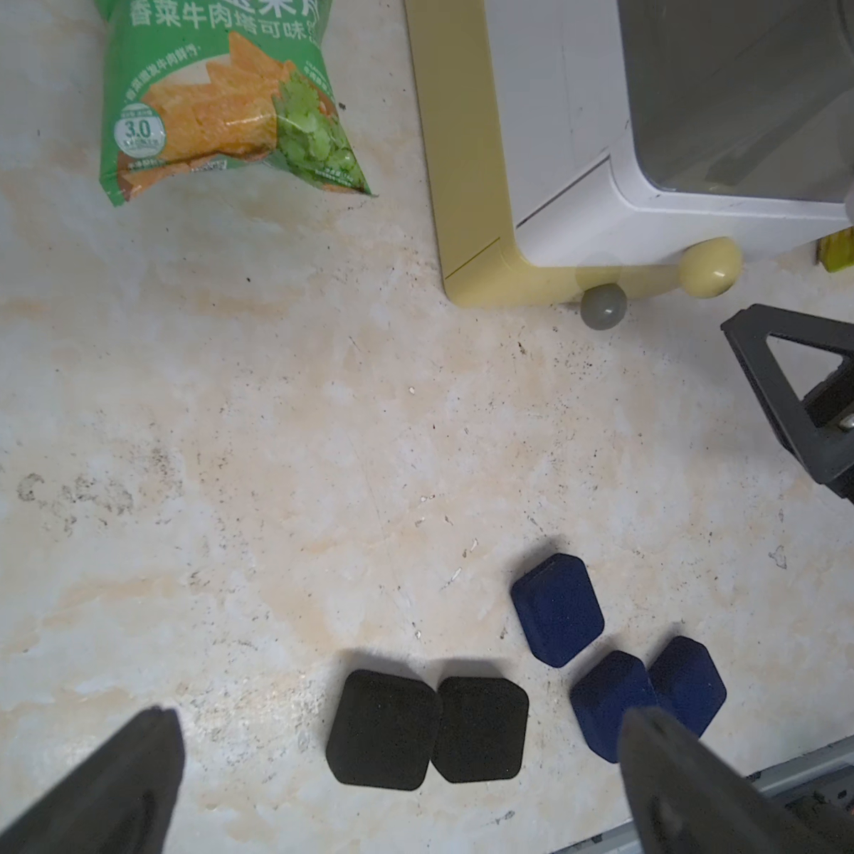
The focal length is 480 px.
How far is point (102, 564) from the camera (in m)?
0.23
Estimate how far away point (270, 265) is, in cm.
26.5
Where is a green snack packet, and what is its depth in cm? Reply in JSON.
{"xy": [215, 72], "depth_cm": 20.6}
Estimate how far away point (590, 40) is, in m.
0.18
